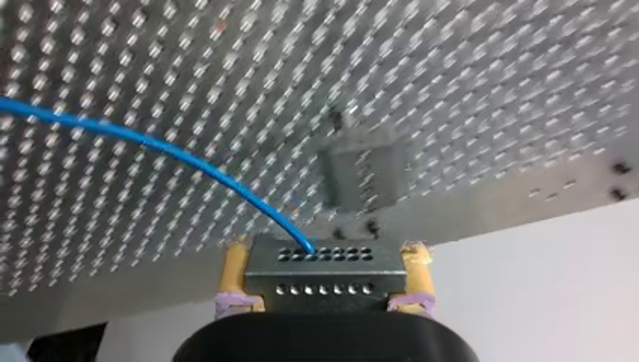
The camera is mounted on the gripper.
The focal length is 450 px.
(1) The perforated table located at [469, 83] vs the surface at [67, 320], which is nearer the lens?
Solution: Going with the perforated table located at [469, 83].
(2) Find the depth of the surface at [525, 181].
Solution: Estimated at 37.2 cm.
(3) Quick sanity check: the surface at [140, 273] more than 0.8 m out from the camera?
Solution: no
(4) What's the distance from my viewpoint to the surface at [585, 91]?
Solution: Estimated at 32.5 cm.
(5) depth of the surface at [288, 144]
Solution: Its depth is about 33.3 cm.
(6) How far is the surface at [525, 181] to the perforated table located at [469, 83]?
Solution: approx 10.9 cm
